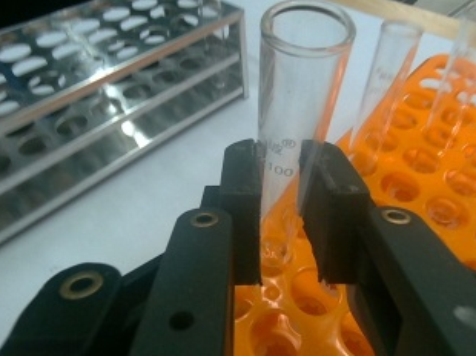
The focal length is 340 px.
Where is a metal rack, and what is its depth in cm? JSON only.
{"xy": [65, 91], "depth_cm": 17.4}
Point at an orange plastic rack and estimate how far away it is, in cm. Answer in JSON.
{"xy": [290, 313], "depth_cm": 12.0}
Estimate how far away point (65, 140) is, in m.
0.193
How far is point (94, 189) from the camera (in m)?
0.222
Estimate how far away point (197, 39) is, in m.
0.216
